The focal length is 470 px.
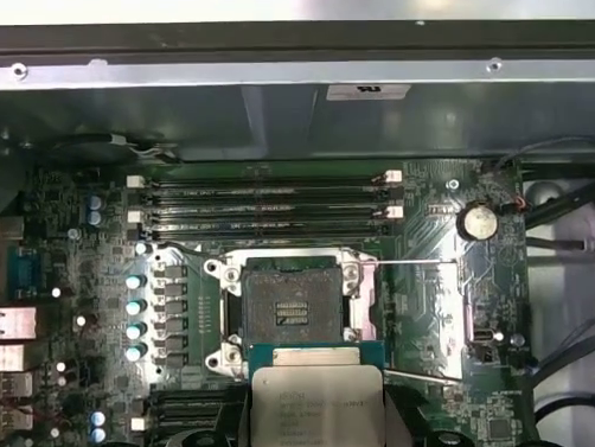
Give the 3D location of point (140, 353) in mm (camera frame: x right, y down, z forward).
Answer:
(-90, 75, 268)

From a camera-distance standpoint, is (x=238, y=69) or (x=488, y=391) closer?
(x=238, y=69)

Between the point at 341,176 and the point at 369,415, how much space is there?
0.16 metres

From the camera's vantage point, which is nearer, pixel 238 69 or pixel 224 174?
pixel 238 69

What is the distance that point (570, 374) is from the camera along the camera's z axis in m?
0.30

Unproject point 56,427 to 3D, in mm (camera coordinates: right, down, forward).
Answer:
(-138, 117, 265)

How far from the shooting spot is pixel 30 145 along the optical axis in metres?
0.23

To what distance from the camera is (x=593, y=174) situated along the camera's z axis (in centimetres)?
30.4

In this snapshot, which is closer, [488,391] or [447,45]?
[447,45]

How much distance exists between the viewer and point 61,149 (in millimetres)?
243

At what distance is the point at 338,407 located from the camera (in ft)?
0.50

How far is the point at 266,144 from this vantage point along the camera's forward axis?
0.820ft

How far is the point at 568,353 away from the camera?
23.9 cm

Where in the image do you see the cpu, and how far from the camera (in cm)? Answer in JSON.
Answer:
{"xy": [318, 434], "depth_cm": 15.2}

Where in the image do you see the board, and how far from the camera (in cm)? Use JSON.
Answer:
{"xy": [80, 292], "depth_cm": 27.5}

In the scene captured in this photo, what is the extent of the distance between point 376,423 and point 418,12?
26.5cm

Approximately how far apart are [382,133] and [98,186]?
16.9cm

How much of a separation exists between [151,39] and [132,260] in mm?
171

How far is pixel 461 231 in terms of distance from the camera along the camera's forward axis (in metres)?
0.29
